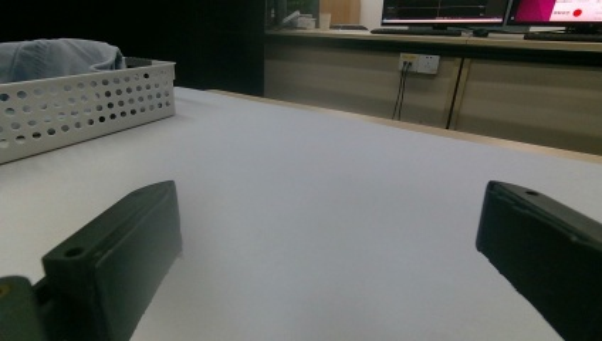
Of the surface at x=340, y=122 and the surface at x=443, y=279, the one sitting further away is the surface at x=340, y=122.
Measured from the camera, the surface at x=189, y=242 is 9.0 in away.
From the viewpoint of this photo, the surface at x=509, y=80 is 48.7 in away.
